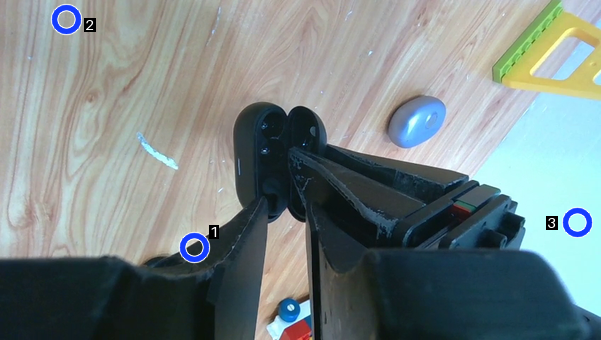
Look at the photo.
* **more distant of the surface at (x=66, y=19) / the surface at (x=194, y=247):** The surface at (x=66, y=19)
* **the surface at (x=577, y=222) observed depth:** 48.2 cm
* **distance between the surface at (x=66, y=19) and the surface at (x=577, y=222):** 66.5 cm
